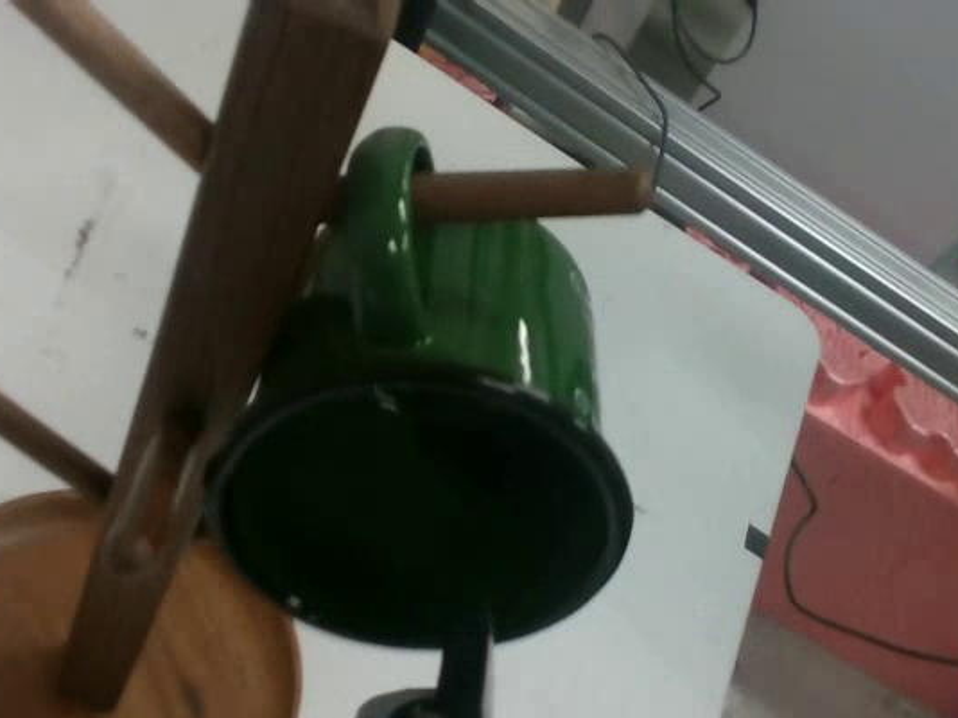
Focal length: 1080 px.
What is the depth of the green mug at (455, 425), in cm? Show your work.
Physical size ≈ 10.6 cm
Edges: (361, 639), (543, 229)
Size in pixels = sqrt((543 - 361)^2 + (639 - 229)^2) = 449 px
Depth = focal length * physical size / size in pixels = 1080 * 10.6 / 449 = 25.5 cm
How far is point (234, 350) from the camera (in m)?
0.237
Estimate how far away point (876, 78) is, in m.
1.007
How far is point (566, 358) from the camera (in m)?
0.229
